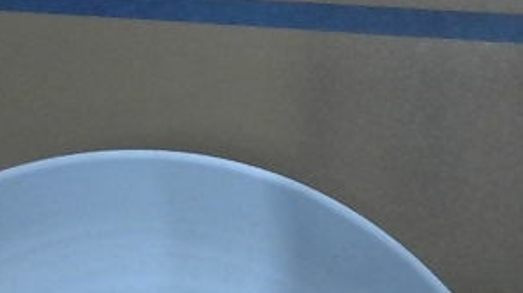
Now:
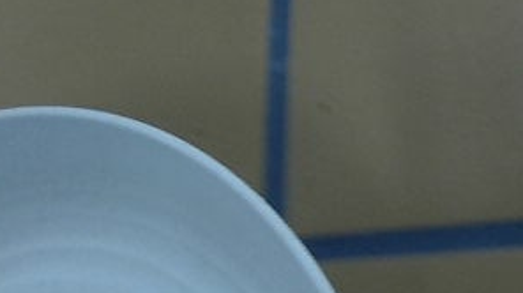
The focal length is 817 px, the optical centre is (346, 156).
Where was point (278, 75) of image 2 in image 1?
out of view
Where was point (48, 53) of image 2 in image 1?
out of view
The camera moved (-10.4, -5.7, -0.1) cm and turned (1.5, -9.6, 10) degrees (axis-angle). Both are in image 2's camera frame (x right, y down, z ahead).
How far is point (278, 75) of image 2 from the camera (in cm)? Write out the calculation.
Match in image 1: out of view, so can't triangulate
Estimated depth ≈ 33.5 cm
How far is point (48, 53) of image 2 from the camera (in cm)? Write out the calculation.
Match in image 1: out of view, so can't triangulate
Estimated depth ≈ 37.6 cm
